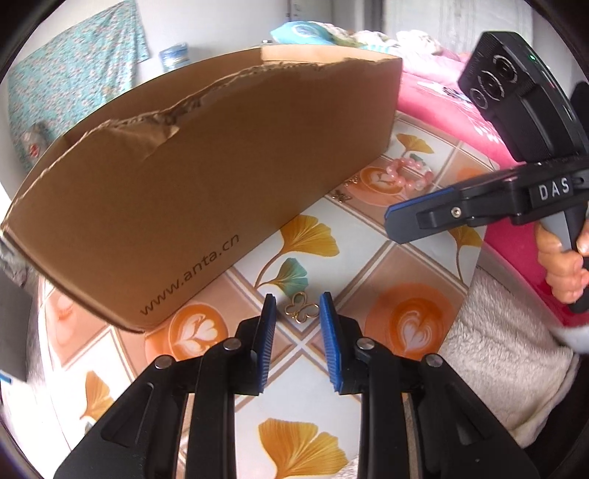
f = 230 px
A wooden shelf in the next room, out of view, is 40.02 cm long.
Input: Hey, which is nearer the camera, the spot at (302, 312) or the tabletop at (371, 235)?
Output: the spot at (302, 312)
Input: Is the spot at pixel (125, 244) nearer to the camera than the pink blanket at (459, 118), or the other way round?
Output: the spot at pixel (125, 244)
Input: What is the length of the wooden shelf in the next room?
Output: The wooden shelf is 40.02 cm long.
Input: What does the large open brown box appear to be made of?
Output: Cardboard
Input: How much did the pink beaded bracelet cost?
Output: Can't tell from the photo
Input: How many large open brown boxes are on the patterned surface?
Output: There is one large open brown box.
